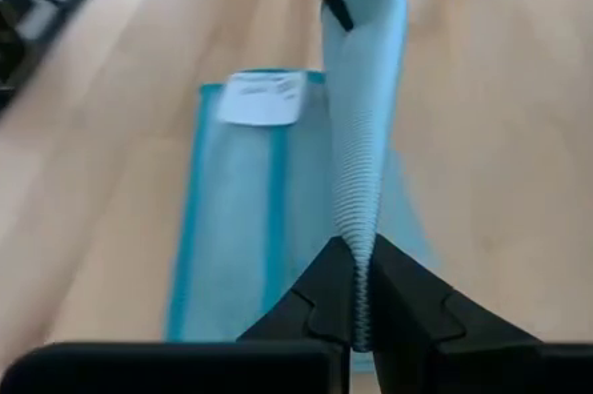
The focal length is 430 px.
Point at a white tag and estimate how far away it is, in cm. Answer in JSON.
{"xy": [261, 95], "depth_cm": 26.9}
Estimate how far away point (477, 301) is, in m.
0.191
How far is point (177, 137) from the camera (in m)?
0.251
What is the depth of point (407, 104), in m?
0.265
